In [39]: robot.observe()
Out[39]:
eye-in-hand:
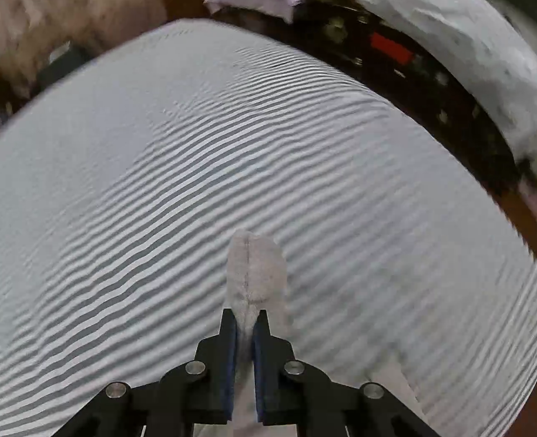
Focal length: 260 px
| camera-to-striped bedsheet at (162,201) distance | 0.294m. |
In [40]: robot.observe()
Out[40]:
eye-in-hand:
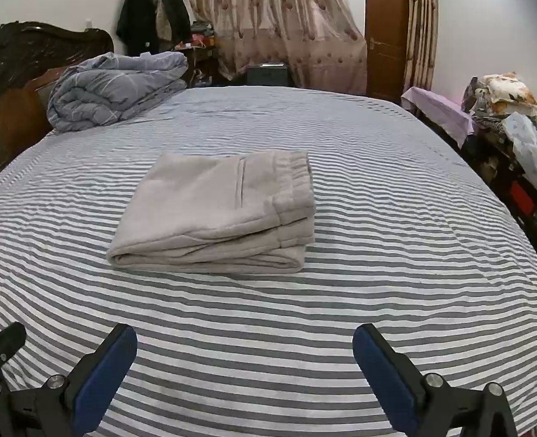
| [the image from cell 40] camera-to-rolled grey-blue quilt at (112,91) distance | 0.813m. |
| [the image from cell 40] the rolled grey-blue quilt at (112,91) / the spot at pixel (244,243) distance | 0.960m. |
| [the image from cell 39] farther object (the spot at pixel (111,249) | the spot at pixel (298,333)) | The spot at pixel (111,249). |
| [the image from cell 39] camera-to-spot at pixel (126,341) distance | 0.205m. |
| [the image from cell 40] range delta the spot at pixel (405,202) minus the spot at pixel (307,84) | -2.607m. |
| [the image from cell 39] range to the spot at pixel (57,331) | 0.206m. |
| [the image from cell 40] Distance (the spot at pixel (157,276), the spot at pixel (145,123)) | 0.746m. |
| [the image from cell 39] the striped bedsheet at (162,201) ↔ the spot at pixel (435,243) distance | 0.325m. |
